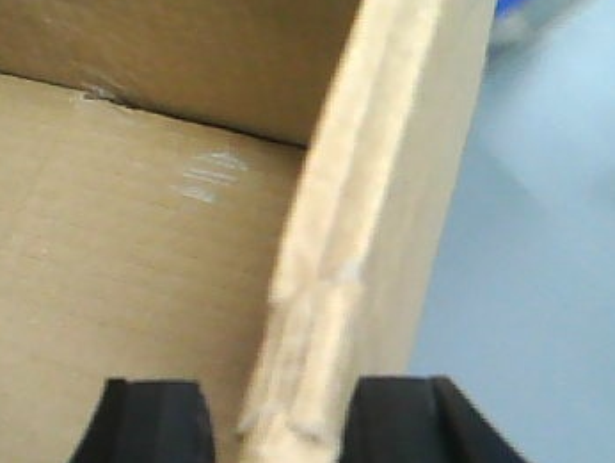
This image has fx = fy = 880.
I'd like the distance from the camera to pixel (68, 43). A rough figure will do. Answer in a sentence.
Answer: From the viewpoint of this photo, pixel (68, 43) is 32 centimeters away.
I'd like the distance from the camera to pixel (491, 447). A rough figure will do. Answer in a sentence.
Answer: From the viewpoint of this photo, pixel (491, 447) is 9 centimeters away.
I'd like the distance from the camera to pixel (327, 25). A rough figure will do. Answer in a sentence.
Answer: From the viewpoint of this photo, pixel (327, 25) is 29 centimeters away.
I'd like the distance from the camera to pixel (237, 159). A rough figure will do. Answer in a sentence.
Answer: From the viewpoint of this photo, pixel (237, 159) is 33 centimeters away.
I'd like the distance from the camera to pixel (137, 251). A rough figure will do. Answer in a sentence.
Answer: From the viewpoint of this photo, pixel (137, 251) is 32 centimeters away.
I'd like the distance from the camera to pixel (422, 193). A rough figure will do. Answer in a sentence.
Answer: From the viewpoint of this photo, pixel (422, 193) is 16 centimeters away.
